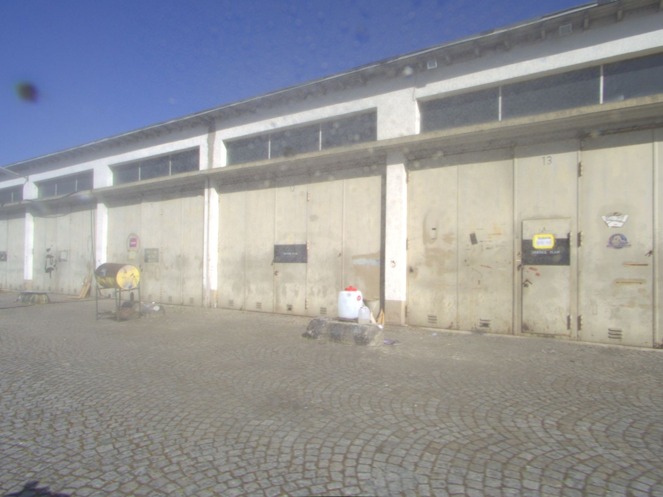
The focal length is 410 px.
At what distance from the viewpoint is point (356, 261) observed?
9.63m

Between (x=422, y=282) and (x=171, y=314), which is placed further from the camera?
(x=171, y=314)

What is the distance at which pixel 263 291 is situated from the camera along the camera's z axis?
11.2 m

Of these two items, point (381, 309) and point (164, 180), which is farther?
point (164, 180)

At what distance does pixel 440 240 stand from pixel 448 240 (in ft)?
0.55

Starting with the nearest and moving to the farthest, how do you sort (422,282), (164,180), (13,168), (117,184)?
(422,282) < (164,180) < (117,184) < (13,168)

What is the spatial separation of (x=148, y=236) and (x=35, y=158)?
26.5 ft

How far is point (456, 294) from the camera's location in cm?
833

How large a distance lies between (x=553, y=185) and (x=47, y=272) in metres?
19.6

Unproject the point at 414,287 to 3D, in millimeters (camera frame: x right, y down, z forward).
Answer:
(1811, 811, 8814)

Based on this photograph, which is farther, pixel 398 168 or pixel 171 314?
pixel 171 314

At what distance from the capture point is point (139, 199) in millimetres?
14472

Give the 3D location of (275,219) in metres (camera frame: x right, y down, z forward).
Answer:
(-1.51, -0.74, 11.04)

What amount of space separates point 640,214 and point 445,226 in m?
3.28

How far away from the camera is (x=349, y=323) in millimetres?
7055

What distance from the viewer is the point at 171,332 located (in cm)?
824

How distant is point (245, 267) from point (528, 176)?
24.6 feet

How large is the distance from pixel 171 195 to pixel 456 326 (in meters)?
9.96

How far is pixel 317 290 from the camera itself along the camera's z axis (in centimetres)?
1020

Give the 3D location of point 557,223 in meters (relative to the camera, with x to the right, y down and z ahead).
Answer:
(4.14, -0.45, 7.42)

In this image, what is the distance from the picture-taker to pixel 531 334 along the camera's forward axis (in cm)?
757

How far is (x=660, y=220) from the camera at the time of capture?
6.64 metres

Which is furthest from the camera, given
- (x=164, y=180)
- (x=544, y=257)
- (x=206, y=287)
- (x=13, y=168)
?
(x=13, y=168)
